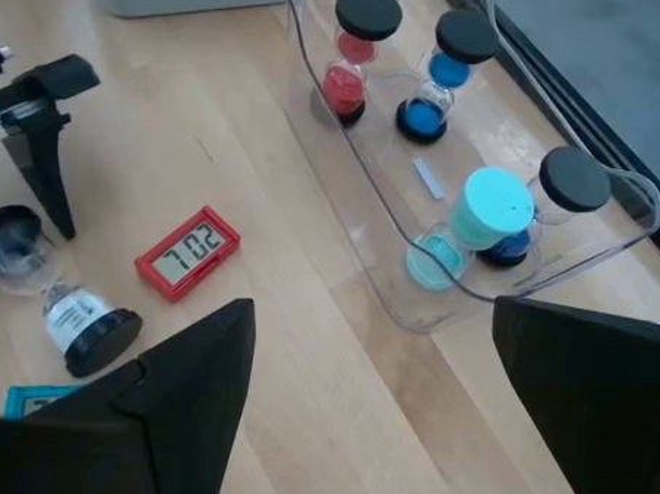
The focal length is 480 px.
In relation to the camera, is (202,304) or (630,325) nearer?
(630,325)

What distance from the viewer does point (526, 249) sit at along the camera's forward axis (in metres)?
0.36

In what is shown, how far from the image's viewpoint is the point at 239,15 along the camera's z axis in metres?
0.43

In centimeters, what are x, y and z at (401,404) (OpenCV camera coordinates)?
(4.8, 10.4, 31.5)

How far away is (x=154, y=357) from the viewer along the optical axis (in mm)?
75

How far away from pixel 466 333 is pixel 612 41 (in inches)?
85.82

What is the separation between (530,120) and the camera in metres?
0.45

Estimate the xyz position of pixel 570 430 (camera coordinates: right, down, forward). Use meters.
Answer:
(0.041, 0.031, 0.080)

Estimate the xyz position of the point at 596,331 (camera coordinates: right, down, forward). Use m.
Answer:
(0.043, 0.014, 0.076)

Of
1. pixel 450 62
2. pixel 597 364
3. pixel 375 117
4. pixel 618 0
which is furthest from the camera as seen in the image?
pixel 618 0

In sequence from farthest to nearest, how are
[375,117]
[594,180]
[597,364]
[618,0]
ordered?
1. [618,0]
2. [375,117]
3. [594,180]
4. [597,364]

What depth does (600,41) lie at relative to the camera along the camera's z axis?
1.96m

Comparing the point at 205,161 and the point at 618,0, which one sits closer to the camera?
the point at 205,161

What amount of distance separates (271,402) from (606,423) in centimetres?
25.2

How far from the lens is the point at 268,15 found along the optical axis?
44.2cm

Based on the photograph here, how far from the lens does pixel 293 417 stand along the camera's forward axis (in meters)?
0.30

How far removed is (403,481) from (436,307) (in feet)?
0.39

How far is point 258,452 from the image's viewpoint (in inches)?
11.26

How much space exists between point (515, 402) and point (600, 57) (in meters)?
2.06

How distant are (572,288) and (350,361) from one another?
197 millimetres

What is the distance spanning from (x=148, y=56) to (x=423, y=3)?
288 millimetres

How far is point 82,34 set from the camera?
389mm

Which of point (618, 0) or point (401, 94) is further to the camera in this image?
point (618, 0)
